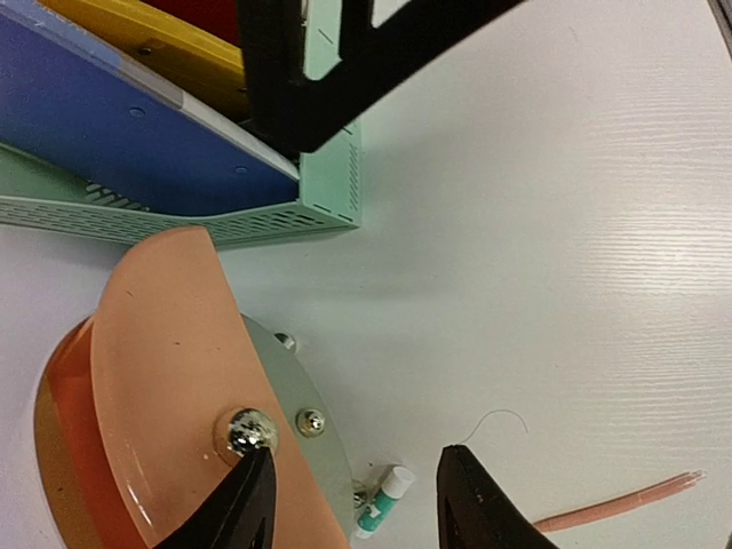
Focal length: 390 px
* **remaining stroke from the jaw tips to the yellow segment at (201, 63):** 18.2cm.
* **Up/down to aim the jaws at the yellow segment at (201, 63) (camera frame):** Up.
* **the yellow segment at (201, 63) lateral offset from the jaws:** 9.7cm to the left.
